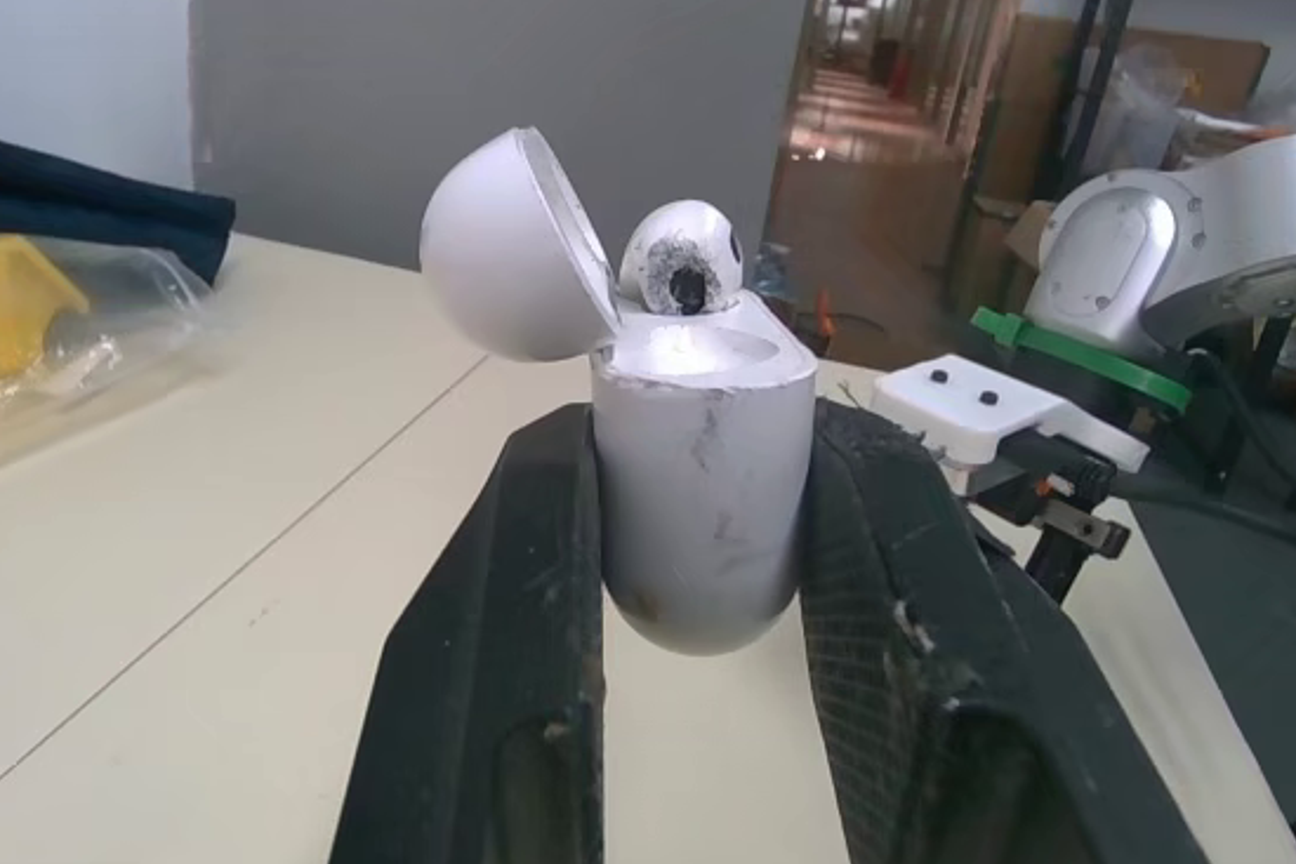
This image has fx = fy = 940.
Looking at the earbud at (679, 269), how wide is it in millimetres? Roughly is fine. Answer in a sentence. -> That'd be about 11 millimeters.
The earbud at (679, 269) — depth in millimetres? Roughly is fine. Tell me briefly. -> Estimated at 87 millimeters.
